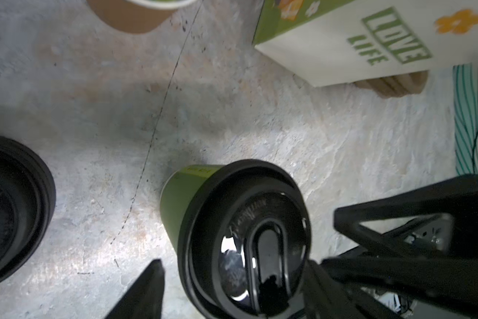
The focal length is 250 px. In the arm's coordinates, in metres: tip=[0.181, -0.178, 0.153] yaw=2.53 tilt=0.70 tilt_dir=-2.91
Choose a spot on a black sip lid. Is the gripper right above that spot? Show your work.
Black sip lid: pixel (246, 243)
Where the gripper would land: (197, 240)
Offset right in the picture ≈ 0.024 m
Offset up in the picture ≈ -0.003 m
Picture right, in the arm's axes = (cos(yaw), sin(yaw)) = (cos(2.53), sin(2.53)) = (-0.819, 0.574)
Picture up, in the arm's axes = (-sin(yaw), cos(yaw)) = (-0.574, -0.819)
Move = offset right × picture right + offset up × picture up = 0.024 × (-0.819, 0.574) + (-0.003) × (-0.574, -0.819) = (-0.018, 0.016) m
New position = tip + move = (0.181, -0.178) + (-0.018, 0.016) = (0.163, -0.162) m
Length of the move = √((-0.018)² + 0.016²) = 0.024 m
Lined up (within 0.02 m)? 0.024 ≥ 0.02, so no
